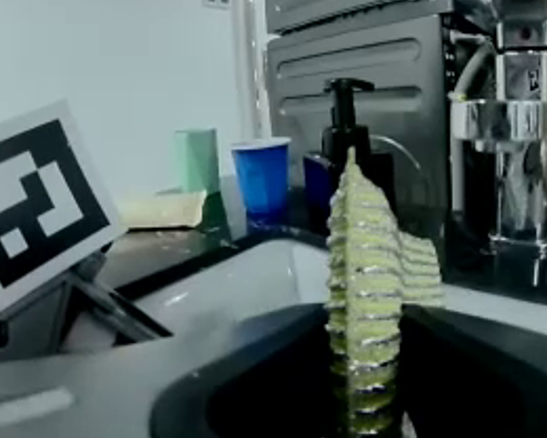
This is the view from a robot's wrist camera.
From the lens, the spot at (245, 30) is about 220.5 centimetres away.
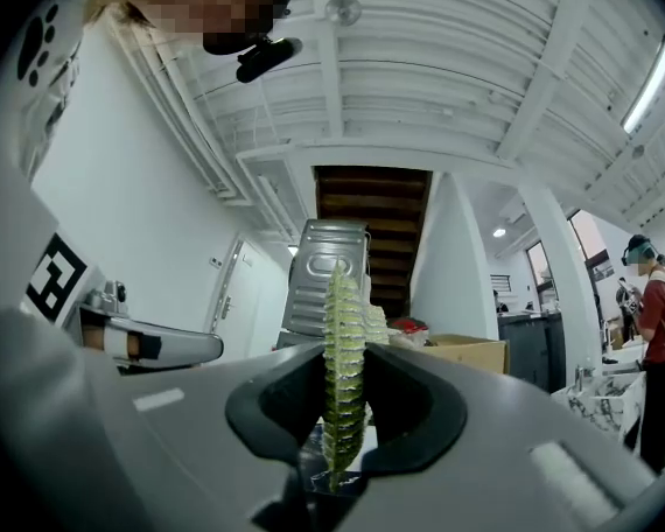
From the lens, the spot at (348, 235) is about 124.5 centimetres away.
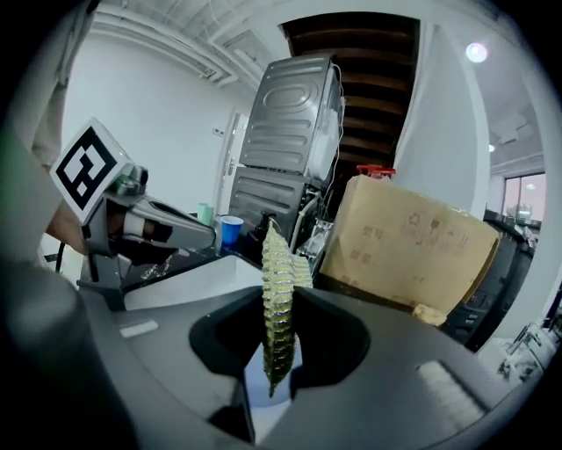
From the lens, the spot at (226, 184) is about 235.4 centimetres away.
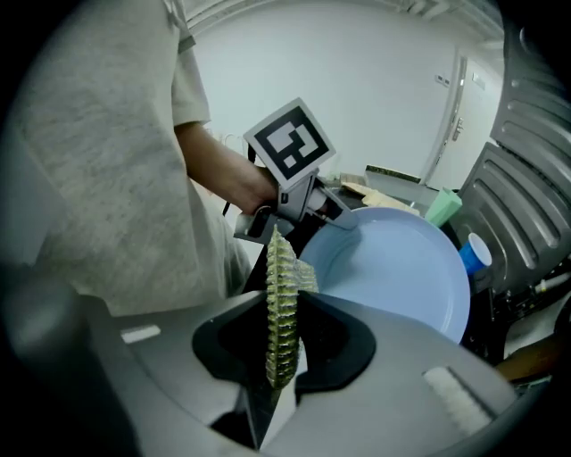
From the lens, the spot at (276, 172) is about 11.6 centimetres away.
